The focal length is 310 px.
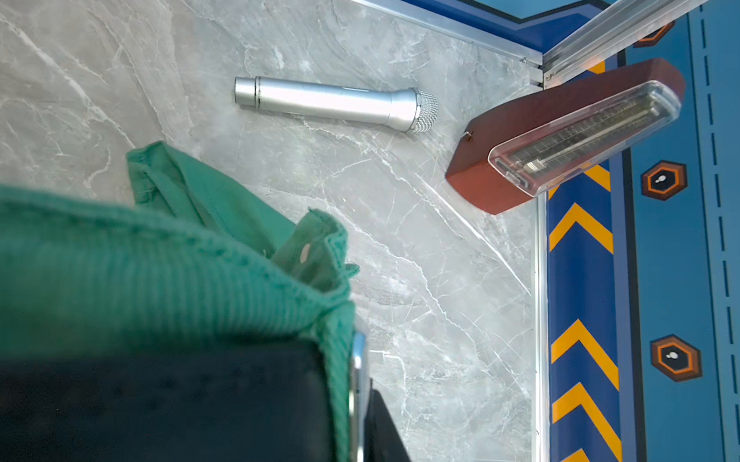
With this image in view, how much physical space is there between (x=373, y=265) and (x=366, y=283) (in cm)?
2.2

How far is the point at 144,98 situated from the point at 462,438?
51.7 centimetres

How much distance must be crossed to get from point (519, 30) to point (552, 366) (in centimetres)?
49.8

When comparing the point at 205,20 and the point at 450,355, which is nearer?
the point at 205,20

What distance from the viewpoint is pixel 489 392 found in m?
0.419

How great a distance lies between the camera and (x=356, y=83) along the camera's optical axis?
1.272ft

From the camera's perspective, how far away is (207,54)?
31.9 centimetres

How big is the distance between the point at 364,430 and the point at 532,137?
1.117 feet

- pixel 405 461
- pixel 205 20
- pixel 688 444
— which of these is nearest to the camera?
pixel 405 461

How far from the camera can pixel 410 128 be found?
1.243 ft

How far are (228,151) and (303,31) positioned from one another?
0.559 ft

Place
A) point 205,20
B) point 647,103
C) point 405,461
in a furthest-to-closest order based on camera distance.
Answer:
point 205,20
point 647,103
point 405,461

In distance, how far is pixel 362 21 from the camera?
401mm

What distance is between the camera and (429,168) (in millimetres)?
417

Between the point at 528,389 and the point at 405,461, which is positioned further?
the point at 528,389

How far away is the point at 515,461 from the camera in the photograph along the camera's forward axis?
1.391 feet

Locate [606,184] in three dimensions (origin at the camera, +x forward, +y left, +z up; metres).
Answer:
(0.483, -0.338, 0.062)

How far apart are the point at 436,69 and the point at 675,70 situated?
0.794 feet

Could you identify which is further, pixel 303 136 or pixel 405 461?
pixel 303 136

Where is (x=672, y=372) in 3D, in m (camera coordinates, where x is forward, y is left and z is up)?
(0.396, -0.347, -0.154)

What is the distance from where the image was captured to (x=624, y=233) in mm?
454

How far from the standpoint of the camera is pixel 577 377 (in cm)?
48.8

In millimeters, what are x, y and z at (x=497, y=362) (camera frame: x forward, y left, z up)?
(428, -166, -164)
